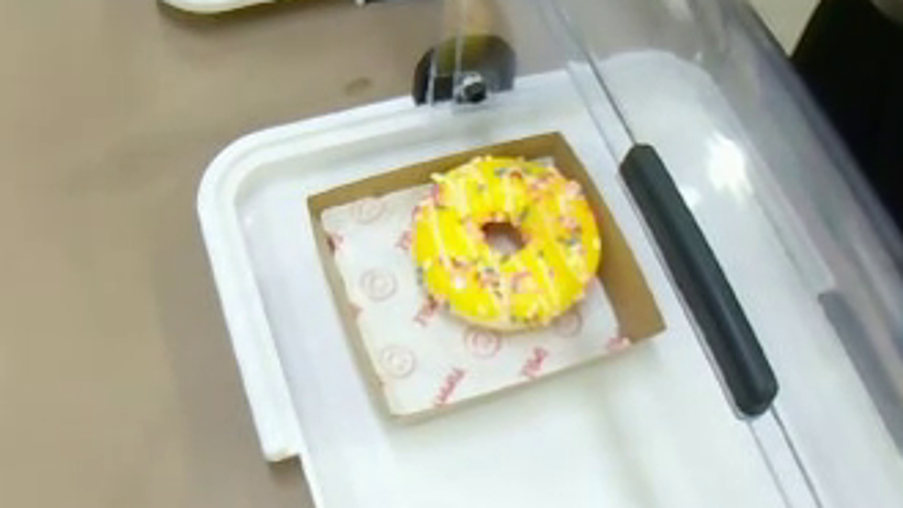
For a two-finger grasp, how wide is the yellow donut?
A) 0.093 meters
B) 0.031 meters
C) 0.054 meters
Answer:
A
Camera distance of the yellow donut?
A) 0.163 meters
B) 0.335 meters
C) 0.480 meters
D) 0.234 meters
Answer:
C
